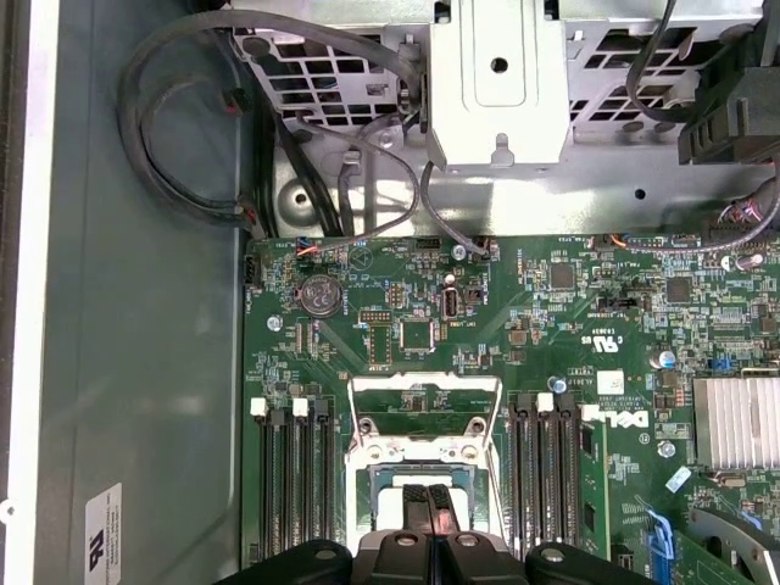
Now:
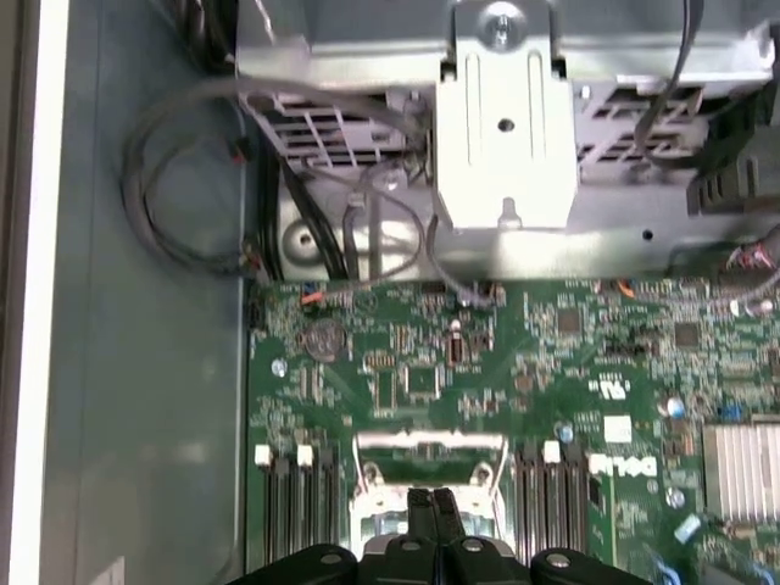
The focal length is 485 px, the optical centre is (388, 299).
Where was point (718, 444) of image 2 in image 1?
[709, 395]
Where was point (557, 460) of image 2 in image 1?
[550, 409]
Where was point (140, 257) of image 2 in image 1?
[136, 190]
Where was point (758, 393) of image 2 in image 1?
[748, 346]
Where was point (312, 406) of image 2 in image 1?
[307, 361]
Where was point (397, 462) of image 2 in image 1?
[392, 415]
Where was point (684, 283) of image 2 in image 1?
[676, 239]
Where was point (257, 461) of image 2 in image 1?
[253, 413]
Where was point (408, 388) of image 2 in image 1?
[403, 343]
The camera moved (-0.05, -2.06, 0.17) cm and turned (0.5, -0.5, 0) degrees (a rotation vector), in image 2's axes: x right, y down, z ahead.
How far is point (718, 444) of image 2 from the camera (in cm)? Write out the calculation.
Match in image 1: (709, 395)
Lens distortion: small
Corrected for the turn = (709, 395) rotated by (-0.5, 0.5, 0) degrees = (716, 400)
Disparity in y = 400 - 444 = -44 px
Pixels from centre = 400 - 299 = 101 px
Depth = (focal length × move down - pixels from centre × move ahead) / disparity = (485 × (-2.06) - 101 × 0.17) / (-44) = (-999.1 - 17.17) / (-44) = -1016.27 / (-44) = 23.1 cm
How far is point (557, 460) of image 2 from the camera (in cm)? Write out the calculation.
Match in image 1: (550, 409)
Lens distortion: small
Corrected for the turn = (550, 409) rotated by (-0.5, 0.5, 0) degrees = (555, 414)
Disparity in y = 414 - 460 = -46 px
Pixels from centre = 414 - 299 = 115 px
Depth = (focal length × move down - pixels from centre × move ahead) / disparity = (485 × (-2.06) - 115 × 0.17) / (-46) = (-999.1 - 19.55) / (-46) = -1018.65 / (-46) = 22.1 cm
